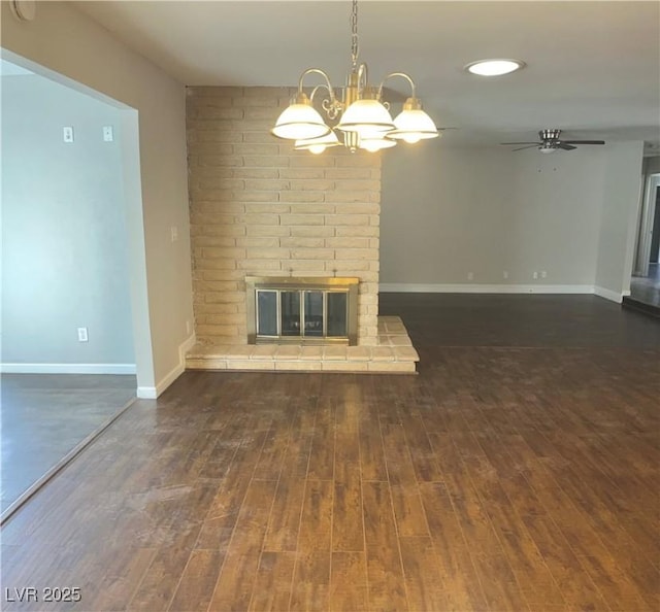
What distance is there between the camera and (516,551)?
2041 mm

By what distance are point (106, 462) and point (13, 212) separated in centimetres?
239

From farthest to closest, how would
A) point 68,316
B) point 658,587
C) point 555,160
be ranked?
point 555,160 > point 68,316 > point 658,587

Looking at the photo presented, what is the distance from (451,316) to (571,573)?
470cm

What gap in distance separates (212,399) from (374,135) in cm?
243

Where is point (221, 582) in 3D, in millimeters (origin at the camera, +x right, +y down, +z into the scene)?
(-412, 1049, 1861)

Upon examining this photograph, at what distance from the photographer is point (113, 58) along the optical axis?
9.63 feet

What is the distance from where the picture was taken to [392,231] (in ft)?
26.5

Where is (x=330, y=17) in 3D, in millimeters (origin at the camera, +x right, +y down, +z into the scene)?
(3, -1492, 2533)

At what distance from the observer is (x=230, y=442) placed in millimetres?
2980

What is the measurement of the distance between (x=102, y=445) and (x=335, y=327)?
231 centimetres

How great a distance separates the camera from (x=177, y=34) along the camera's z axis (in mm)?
2865

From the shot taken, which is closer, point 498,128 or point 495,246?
point 498,128

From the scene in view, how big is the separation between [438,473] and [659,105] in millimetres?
4269

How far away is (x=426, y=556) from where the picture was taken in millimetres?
2008

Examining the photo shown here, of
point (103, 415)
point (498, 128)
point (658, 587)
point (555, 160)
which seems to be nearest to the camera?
point (658, 587)

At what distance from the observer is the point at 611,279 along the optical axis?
7.66 m

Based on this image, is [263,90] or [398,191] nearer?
[263,90]

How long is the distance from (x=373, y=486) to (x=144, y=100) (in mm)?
2927

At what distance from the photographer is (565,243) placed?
805cm

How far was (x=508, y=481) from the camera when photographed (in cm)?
257

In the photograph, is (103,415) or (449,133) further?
(449,133)

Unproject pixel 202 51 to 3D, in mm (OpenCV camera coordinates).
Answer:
(-822, -1647, 3170)
